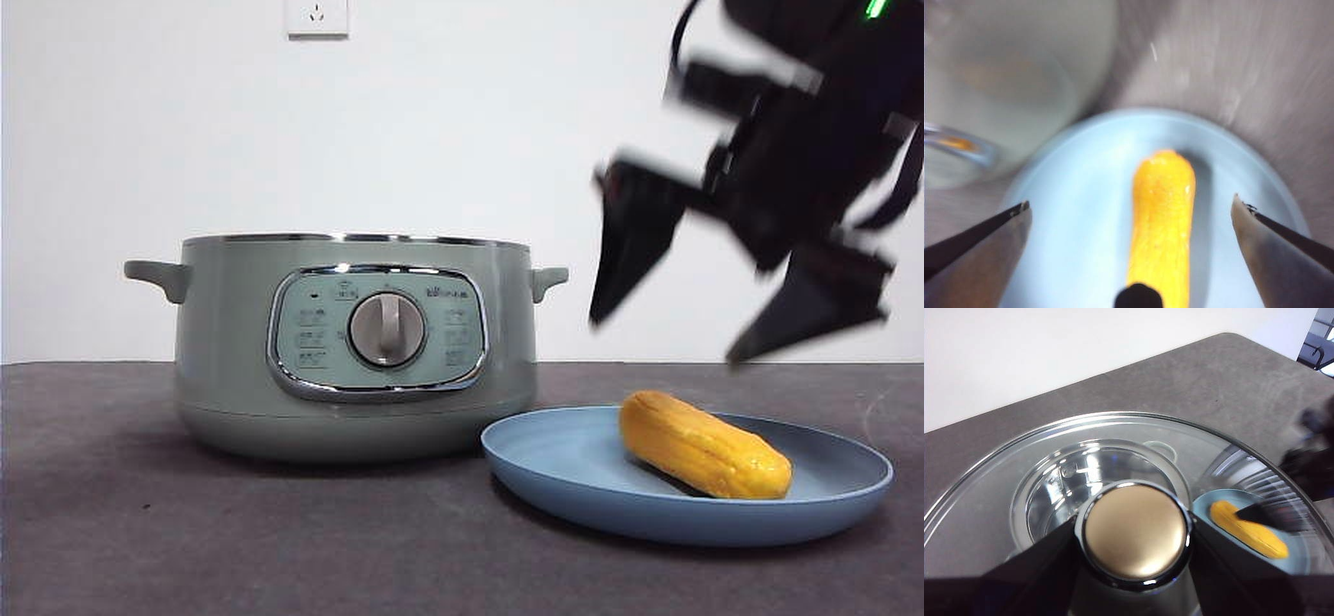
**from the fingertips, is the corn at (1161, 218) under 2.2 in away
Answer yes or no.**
yes

